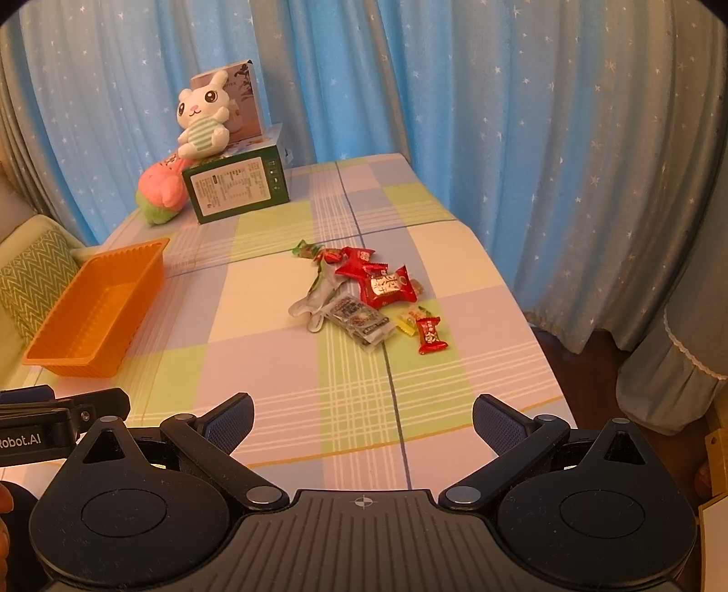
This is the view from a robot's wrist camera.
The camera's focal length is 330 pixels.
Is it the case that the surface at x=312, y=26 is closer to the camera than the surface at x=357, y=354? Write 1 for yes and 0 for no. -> 0
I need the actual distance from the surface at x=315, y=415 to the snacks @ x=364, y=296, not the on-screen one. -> Taking depth into account, the surface at x=315, y=415 and the snacks @ x=364, y=296 are 16.3 cm apart.
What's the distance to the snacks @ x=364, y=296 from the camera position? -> The distance from the camera to the snacks @ x=364, y=296 is 42.2 cm.
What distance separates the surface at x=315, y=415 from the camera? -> From the viewpoint of this photo, the surface at x=315, y=415 is 32.4 cm away.
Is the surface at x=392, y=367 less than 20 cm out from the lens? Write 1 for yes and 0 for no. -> 0
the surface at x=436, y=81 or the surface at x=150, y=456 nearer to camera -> Checking the surface at x=436, y=81 against the surface at x=150, y=456, the one with less depth is the surface at x=150, y=456.
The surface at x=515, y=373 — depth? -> The surface at x=515, y=373 is at a depth of 32.7 cm.
